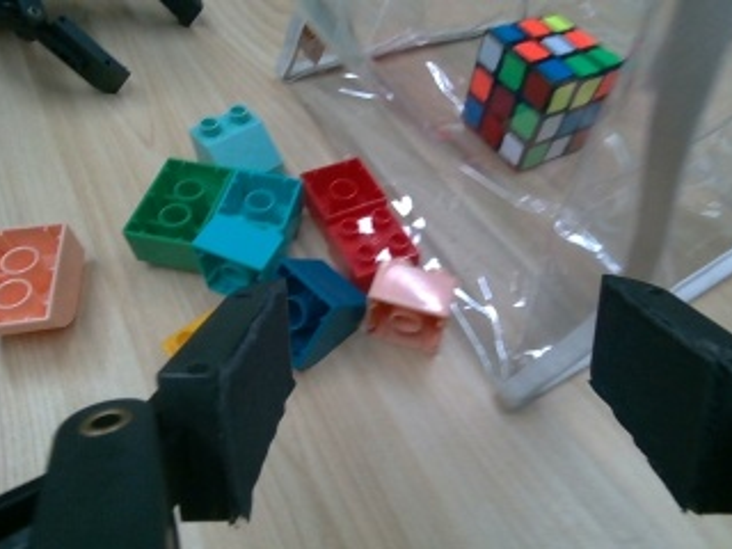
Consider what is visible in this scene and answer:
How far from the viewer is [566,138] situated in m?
0.273

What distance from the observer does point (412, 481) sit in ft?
0.593

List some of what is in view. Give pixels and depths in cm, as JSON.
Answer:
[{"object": "multicoloured puzzle cube", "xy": [540, 85], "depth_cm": 23.9}]

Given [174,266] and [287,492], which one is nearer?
[287,492]

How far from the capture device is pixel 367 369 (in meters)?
0.206

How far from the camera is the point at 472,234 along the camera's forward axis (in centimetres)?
25.1

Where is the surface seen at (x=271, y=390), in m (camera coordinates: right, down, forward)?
(-0.016, 0.020, 0.085)

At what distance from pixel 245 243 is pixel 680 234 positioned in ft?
0.739

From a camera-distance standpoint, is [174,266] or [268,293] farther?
[174,266]

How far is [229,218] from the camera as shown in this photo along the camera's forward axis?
0.208m

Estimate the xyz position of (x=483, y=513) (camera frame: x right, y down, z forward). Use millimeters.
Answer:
(42, 86, 175)

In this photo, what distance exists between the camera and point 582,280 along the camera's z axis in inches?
9.30

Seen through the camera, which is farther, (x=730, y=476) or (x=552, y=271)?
(x=552, y=271)

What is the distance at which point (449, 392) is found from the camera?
201 millimetres

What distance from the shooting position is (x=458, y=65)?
339 millimetres

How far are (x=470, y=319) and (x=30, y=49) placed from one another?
31.6 centimetres

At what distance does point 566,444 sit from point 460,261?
9.4 cm

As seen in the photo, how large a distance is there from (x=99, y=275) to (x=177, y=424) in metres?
0.184
